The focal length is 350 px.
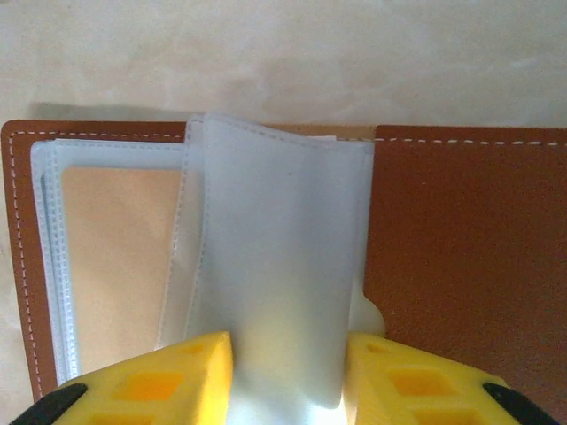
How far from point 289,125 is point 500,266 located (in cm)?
6.0

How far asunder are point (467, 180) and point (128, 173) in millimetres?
83

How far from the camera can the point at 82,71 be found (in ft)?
0.318

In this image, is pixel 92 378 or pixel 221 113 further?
pixel 221 113

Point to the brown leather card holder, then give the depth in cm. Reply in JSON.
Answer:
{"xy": [461, 266], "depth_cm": 8.1}

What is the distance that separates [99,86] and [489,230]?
0.352 ft

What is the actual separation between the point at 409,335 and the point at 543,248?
0.036 metres

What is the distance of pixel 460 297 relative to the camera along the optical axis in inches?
3.24

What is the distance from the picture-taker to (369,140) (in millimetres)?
83

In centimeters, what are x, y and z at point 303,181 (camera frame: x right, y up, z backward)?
(0.5, 0.8, -8.1)

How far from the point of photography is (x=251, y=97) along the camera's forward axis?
8.9 cm

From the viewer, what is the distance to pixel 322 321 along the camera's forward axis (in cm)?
8.6

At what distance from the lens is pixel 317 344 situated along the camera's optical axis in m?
0.087

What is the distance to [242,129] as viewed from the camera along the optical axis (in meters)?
0.083

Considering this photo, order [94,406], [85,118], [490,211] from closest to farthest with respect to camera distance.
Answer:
[94,406]
[490,211]
[85,118]

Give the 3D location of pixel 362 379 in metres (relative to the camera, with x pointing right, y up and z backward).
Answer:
(0.016, -0.033, -0.070)

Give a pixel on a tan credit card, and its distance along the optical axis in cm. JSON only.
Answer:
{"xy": [115, 257], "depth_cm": 9.7}

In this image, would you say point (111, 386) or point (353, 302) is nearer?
point (111, 386)

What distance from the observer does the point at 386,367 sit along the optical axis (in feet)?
0.230
